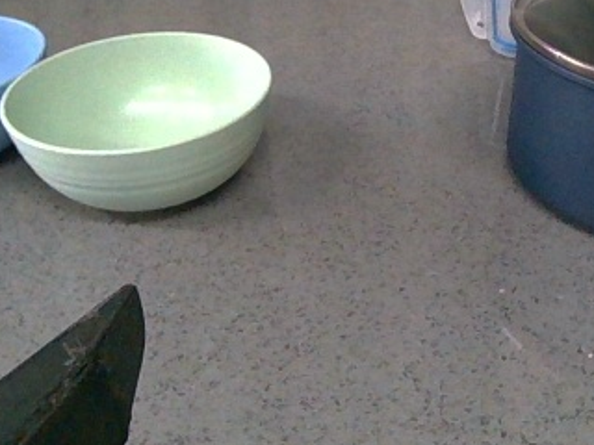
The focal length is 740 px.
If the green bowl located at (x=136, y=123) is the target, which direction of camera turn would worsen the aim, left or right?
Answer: right
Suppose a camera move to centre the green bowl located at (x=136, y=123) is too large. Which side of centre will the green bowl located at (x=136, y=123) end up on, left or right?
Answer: right
